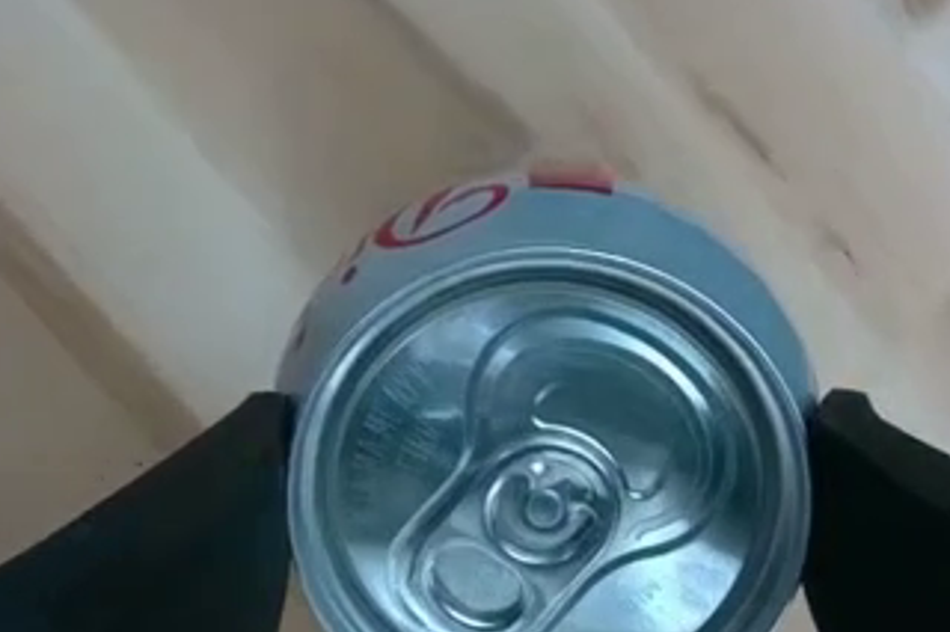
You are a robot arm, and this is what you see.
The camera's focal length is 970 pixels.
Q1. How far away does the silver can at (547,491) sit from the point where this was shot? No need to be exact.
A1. The distance between the lens and the silver can at (547,491) is 10 cm.

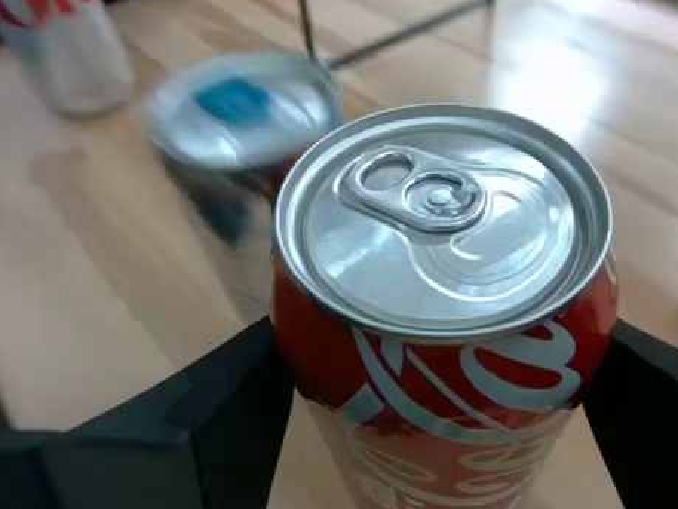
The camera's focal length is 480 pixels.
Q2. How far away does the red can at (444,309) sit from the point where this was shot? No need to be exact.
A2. The distance between the lens and the red can at (444,309) is 7 cm.

